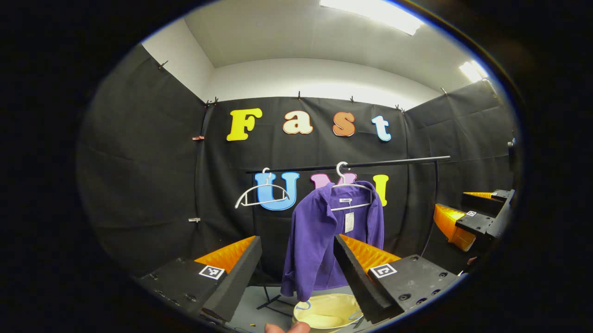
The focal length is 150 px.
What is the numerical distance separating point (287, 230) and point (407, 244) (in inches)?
44.51

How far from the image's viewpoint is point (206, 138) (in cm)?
104.2

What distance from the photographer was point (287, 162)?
1082mm

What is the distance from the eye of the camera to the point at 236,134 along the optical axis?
1.07m

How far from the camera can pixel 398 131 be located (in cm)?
111.0

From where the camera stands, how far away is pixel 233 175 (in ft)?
3.42

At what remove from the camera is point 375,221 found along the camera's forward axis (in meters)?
0.51

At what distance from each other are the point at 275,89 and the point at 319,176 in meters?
1.30

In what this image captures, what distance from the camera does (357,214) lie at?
54.0cm

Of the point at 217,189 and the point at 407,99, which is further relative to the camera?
the point at 407,99

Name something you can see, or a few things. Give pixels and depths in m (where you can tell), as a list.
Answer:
- black rail [352, 165]: 0.522 m
- white hanger [342, 183]
- grey floor [249, 298]
- paper tag [348, 222]: 0.528 m

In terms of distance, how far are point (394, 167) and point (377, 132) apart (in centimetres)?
37.4

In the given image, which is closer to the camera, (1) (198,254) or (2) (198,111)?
(1) (198,254)

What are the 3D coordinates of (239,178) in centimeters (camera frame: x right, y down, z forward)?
(-42.7, 7.8, 104.5)

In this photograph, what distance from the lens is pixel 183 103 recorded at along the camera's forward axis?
2.469ft

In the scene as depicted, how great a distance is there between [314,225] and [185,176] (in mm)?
957

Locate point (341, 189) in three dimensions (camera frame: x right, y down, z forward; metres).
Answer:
(0.177, 0.090, 0.556)

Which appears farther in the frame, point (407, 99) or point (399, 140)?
point (407, 99)
